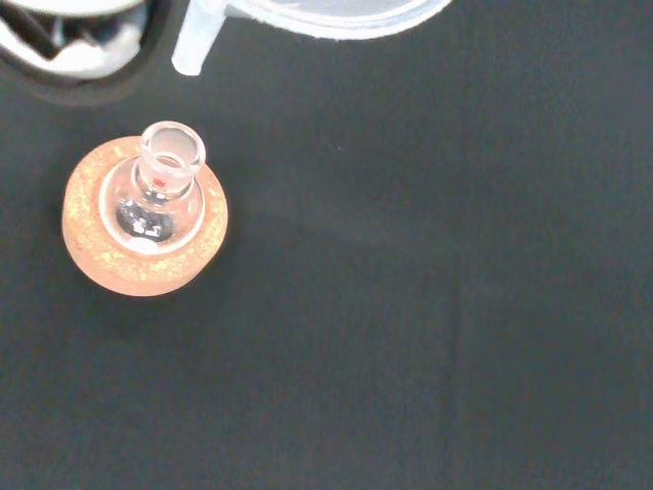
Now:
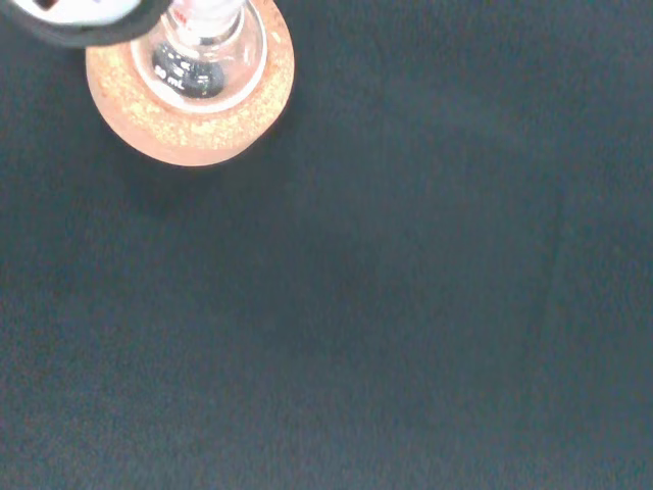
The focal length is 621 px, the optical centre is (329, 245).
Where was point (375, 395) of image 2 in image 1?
[318, 475]
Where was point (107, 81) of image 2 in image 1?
[81, 238]
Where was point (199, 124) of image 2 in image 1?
[155, 262]
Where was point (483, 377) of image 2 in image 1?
[408, 449]
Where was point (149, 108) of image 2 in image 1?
[115, 255]
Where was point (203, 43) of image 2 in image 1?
[158, 201]
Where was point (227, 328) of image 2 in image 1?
[186, 428]
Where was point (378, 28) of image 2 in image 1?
[292, 174]
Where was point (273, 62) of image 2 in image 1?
[211, 210]
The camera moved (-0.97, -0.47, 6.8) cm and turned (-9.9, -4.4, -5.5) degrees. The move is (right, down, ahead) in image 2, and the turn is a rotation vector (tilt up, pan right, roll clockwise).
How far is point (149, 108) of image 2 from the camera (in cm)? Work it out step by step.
Same point in image 1: (115, 255)
Lens distortion: small
Without the rotation = (115, 255) rotated by (9.9, 4.4, 5.5) degrees = (170, 130)
Disparity in y = 130 - 108 = 22 px
Pixels from centre = 130 - 245 = -115 px
Depth = (focal length · move down - pixels from centre · move ahead) / disparity = (621 · (-0.47) - (-115) · 6.8) / 22 = (-291.87 - (-782)) / 22 = 490.13 / 22 = 22.3 cm
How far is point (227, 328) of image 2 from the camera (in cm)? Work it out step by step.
Same point in image 1: (186, 428)
Lens distortion: small
Without the rotation = (186, 428) rotated by (9.9, 4.4, 5.5) degrees = (228, 303)
Disparity in y = 303 - 328 = -25 px
Pixels from centre = 303 - 245 = 58 px
Depth = (focal length · move down - pixels from centre · move ahead) / disparity = (621 · (-0.47) - 58 · 6.8) / (-25) = (-291.87 - 394.4) / (-25) = -686.27 / (-25) = 27.5 cm
